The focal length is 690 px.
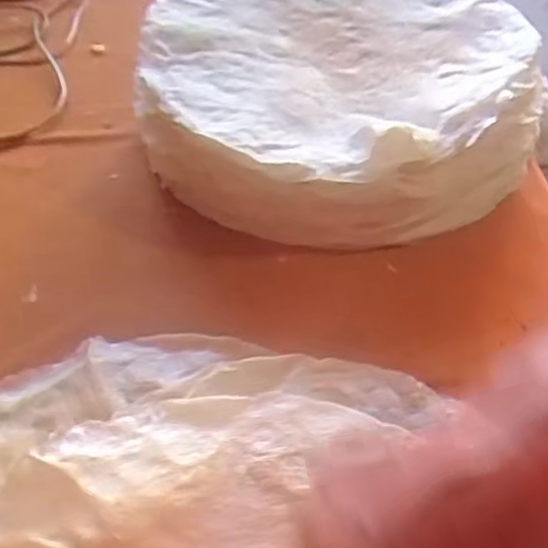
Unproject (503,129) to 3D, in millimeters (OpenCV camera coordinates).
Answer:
(191, -120, 571)

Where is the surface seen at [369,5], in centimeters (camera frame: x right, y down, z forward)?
(10.4, -29.1, 76.1)

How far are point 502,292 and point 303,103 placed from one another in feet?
0.823

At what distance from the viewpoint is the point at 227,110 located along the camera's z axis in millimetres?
615

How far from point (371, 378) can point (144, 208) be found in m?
0.297

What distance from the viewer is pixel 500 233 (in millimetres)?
594

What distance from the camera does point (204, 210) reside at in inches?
24.56

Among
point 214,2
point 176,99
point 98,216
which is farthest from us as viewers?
point 214,2

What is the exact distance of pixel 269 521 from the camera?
0.415 m

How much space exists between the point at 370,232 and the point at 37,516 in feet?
1.103

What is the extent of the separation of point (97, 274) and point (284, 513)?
0.291m

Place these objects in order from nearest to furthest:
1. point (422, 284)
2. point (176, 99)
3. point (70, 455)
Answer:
point (70, 455) < point (422, 284) < point (176, 99)

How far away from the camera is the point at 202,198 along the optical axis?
24.23 inches

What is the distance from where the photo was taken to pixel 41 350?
1.819 ft

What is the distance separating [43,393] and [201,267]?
16.7 centimetres

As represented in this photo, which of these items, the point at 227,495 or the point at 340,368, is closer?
the point at 227,495

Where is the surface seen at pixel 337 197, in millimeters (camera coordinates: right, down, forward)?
(51, -62, 556)

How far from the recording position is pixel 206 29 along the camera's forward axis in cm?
70.6

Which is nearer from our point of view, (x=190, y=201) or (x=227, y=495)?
(x=227, y=495)

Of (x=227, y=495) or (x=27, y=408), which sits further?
(x=27, y=408)

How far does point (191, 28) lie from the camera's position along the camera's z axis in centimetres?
69.9

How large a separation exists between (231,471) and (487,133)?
1.107 feet

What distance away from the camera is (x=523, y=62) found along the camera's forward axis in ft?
2.060
